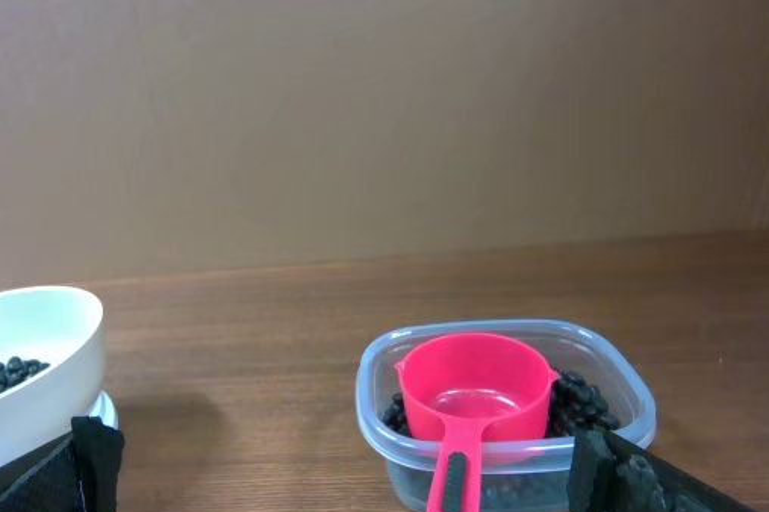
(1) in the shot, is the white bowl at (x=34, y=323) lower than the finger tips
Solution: Nope.
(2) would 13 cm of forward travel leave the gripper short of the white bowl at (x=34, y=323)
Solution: Yep.
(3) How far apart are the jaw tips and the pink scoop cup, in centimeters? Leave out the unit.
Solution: 25.2
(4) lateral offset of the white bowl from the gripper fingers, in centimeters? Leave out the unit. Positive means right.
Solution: -25.3
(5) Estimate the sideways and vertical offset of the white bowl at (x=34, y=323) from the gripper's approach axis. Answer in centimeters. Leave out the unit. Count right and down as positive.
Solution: -25.3, 12.9
